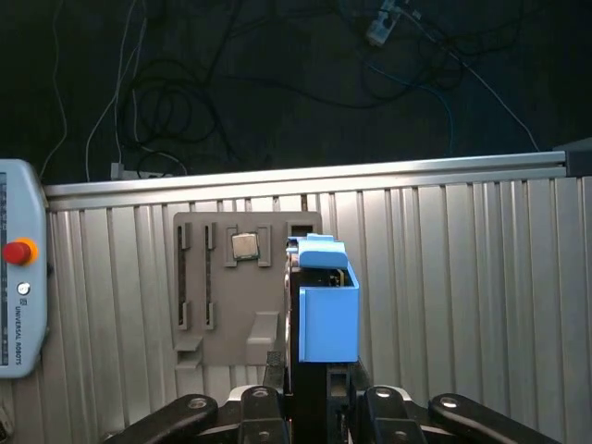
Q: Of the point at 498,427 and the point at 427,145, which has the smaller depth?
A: The nearer to the camera, of the point at 498,427 and the point at 427,145, is the point at 498,427.
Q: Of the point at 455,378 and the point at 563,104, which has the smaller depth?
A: The nearer to the camera, of the point at 455,378 and the point at 563,104, is the point at 455,378.
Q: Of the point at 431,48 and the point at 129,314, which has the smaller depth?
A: The nearer to the camera, of the point at 431,48 and the point at 129,314, is the point at 129,314.
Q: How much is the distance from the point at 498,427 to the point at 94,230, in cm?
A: From the point at 498,427 to the point at 94,230 it is 54.3 centimetres.
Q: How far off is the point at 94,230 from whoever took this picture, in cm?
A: From the viewpoint of this photo, the point at 94,230 is 51.6 centimetres away.
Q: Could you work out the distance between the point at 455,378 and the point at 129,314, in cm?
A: The straight-line distance between the point at 455,378 and the point at 129,314 is 47.9 centimetres.
